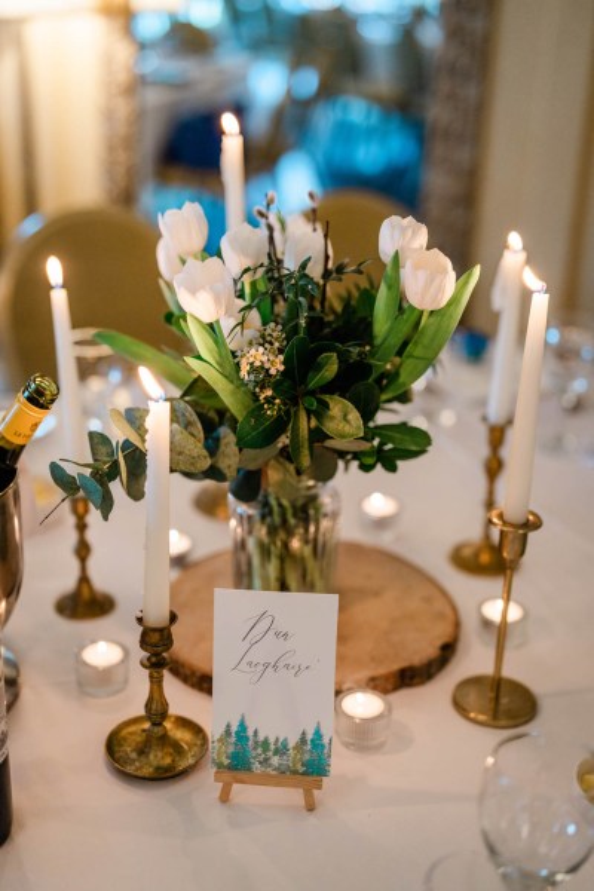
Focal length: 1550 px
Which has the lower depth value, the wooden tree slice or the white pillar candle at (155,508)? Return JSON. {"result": "white pillar candle"}
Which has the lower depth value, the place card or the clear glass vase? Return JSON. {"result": "place card"}
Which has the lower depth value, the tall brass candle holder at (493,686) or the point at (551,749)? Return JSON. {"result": "point at (551,749)"}
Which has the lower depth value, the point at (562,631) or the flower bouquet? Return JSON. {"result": "flower bouquet"}
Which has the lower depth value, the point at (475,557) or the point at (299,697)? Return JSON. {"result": "point at (299,697)"}
